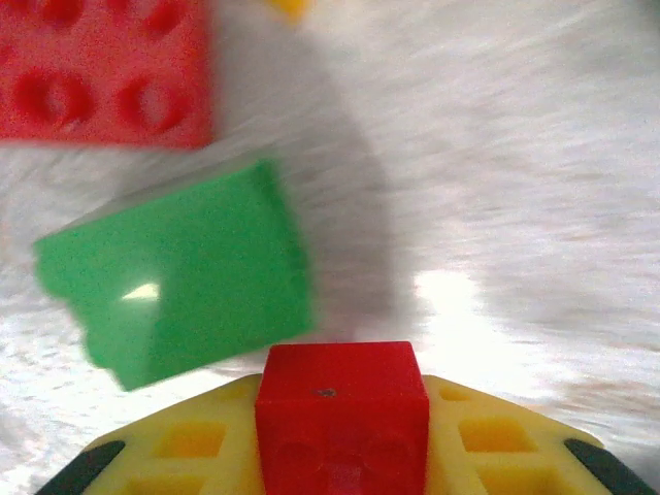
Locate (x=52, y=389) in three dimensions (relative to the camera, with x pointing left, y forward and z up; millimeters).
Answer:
(77, 108, -38)

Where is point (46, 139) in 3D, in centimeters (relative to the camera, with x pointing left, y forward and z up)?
(5.1, 7.0, 1.9)

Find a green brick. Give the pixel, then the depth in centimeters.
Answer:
(175, 274), 6.7 centimeters

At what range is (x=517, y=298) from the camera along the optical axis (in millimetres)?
111

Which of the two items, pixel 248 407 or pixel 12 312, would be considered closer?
pixel 248 407

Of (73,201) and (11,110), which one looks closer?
(11,110)

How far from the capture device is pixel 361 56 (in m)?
0.087

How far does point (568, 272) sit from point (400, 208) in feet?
0.169

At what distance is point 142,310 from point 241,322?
0.017 metres

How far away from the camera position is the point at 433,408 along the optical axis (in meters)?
0.073

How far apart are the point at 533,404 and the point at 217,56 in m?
0.131

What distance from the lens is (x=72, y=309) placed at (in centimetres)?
6.8

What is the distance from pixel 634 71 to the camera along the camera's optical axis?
9.3cm

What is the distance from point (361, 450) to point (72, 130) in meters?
0.076

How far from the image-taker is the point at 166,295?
68 millimetres

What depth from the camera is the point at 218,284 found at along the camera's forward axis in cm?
6.8

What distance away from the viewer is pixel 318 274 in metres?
0.104

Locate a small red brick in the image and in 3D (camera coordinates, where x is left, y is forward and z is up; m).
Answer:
[340, 396], at (-0.001, 0.072, -0.026)

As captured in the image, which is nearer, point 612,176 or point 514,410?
point 514,410
